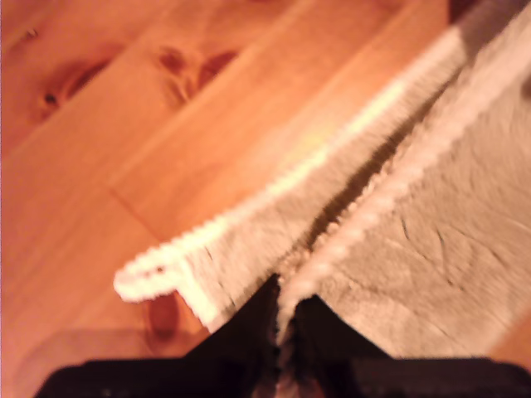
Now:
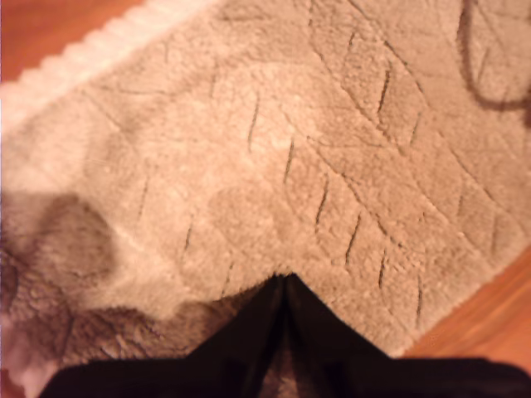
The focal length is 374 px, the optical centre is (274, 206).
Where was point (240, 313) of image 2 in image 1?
on the gripper
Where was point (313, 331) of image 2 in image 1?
on the gripper
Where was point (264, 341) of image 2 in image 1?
on the gripper
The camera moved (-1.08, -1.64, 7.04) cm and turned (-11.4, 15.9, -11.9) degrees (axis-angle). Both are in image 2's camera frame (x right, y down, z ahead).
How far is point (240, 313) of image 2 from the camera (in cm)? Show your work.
In image 1: it moves with the camera, so can't triangulate
Depth ≈ 10.1 cm
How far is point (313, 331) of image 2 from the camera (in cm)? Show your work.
In image 1: it moves with the camera, so can't triangulate
Depth ≈ 9.0 cm
